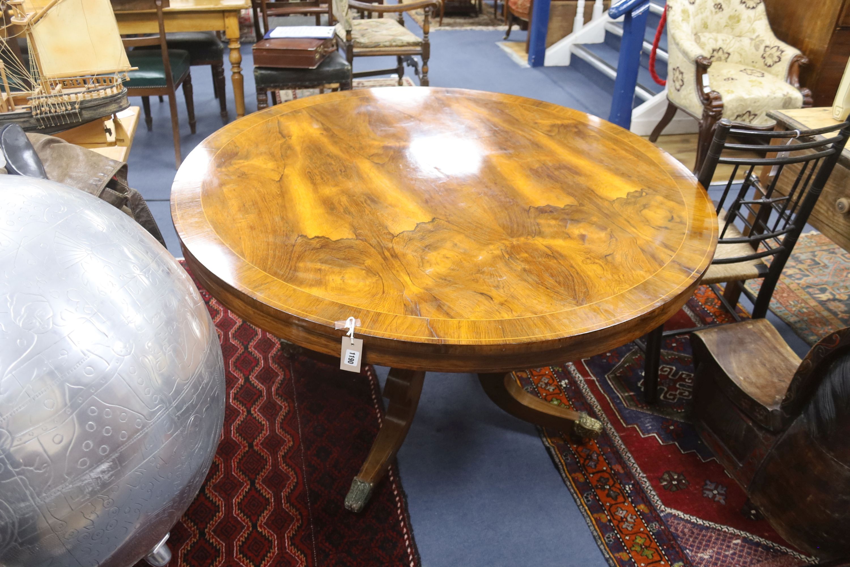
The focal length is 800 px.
Q1. Please tell me how long the leather box with handle near <292, 52> is. No need to be exact. Tell me briefly.
A1. Best guess, 0.4 meters.

